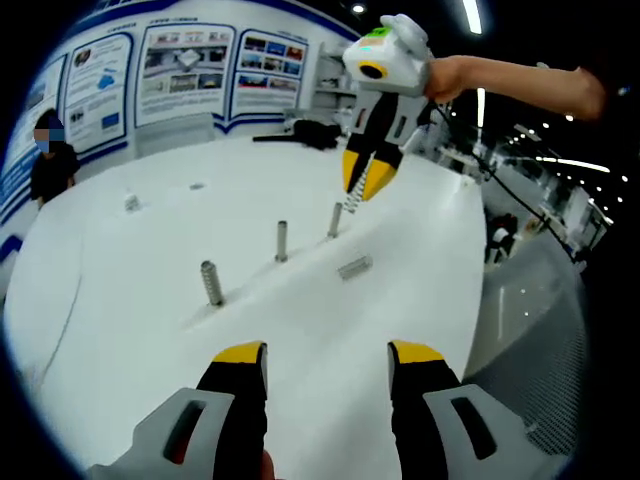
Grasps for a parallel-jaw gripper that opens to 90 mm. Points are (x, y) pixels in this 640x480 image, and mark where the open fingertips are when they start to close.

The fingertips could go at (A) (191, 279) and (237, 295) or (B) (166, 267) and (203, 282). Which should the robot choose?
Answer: A

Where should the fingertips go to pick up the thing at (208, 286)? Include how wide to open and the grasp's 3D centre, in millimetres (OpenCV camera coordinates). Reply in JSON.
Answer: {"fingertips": [[196, 292], [230, 282]], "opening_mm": 38, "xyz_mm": [-111, 42, 191]}

